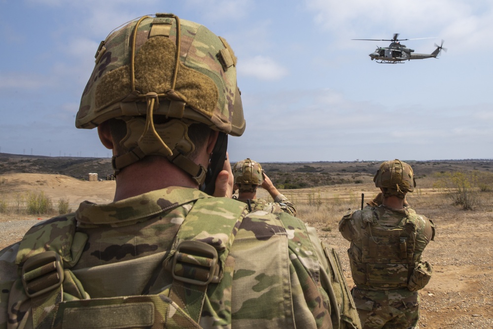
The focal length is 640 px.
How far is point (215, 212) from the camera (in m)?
1.095
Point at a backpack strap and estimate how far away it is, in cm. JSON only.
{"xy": [202, 251], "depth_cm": 101.6}
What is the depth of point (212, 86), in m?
1.179
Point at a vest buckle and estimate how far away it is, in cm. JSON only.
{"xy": [42, 273], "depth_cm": 103.2}
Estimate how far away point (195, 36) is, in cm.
121.3
